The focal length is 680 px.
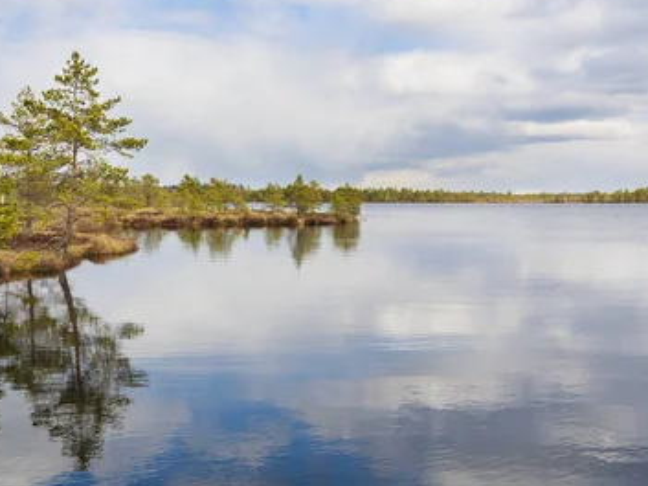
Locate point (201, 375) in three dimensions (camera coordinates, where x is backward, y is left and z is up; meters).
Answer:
(-33.23, 6.12, -6.56)

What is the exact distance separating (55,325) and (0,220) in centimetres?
1539

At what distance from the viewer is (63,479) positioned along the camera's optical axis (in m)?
20.5

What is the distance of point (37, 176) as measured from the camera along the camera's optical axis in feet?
227

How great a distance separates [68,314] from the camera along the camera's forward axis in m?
49.0

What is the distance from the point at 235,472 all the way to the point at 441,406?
10.8 metres

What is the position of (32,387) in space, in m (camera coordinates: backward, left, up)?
(-30.73, 13.77, -6.86)

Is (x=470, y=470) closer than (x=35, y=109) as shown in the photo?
Yes

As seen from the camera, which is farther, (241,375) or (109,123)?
(109,123)

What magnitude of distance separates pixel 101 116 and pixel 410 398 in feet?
166

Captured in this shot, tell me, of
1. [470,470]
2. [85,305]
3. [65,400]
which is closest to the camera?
[470,470]

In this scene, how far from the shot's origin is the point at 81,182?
223 feet

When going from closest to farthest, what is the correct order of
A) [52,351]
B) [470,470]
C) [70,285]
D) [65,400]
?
[470,470]
[65,400]
[52,351]
[70,285]

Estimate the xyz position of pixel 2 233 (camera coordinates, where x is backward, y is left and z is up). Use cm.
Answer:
(-5740, 2827, 83)

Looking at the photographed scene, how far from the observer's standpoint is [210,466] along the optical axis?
22022 mm

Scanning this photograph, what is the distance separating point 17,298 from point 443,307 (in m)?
35.4

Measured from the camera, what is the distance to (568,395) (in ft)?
104

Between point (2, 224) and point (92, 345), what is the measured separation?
23.5m

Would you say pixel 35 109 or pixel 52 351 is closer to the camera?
pixel 52 351

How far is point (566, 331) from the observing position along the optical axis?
46311 millimetres

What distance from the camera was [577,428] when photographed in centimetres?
2725

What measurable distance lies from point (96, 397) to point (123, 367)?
4998mm

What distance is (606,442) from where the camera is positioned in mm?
25846
